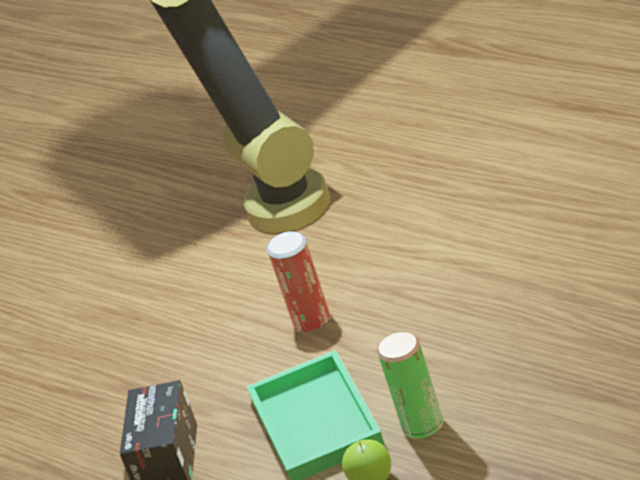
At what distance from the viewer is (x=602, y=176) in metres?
3.254

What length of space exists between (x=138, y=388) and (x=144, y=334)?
0.236 meters

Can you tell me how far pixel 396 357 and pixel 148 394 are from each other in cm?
35.5

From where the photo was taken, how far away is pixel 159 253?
3.390 m

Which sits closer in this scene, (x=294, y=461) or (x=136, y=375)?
(x=294, y=461)

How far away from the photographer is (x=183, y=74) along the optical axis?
3787 mm

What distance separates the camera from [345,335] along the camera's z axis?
10.227 feet

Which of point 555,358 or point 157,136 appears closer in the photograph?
point 555,358

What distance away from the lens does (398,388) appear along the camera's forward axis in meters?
2.857

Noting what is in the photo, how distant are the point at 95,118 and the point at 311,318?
77.1cm

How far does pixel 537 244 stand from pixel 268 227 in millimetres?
407

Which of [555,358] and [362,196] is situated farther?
[362,196]

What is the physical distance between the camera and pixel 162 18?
3.157 meters

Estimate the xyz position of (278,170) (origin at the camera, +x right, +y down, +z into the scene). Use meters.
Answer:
(-0.058, -0.097, 3.292)

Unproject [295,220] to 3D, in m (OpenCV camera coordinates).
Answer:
(-0.035, -0.028, 3.332)

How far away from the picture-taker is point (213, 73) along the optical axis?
3.201 meters

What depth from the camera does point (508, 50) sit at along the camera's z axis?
141.11 inches
